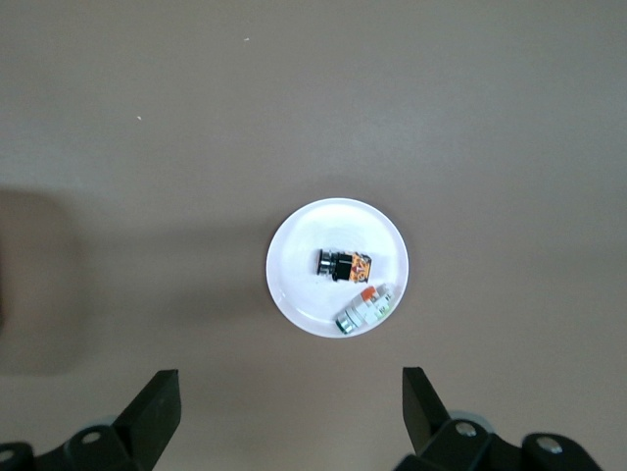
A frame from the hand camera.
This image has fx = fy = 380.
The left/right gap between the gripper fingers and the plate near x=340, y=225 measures 0.047m to the right.
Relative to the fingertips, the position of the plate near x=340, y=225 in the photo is higher.
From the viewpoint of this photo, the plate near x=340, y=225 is 0.502m away.
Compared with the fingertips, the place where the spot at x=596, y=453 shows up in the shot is lower.
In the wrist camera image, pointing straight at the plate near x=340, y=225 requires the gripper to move up.
